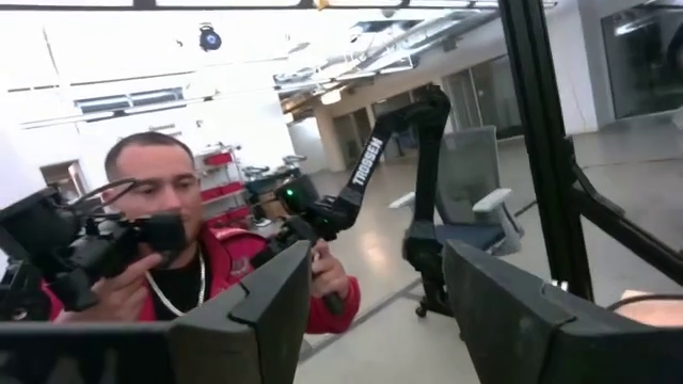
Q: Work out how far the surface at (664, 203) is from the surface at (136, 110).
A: ~5.52 metres
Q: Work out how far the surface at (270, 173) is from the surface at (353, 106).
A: ~1.70 metres
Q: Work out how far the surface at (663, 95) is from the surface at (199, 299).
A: ~5.73 metres
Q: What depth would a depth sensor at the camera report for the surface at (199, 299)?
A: ~0.61 metres
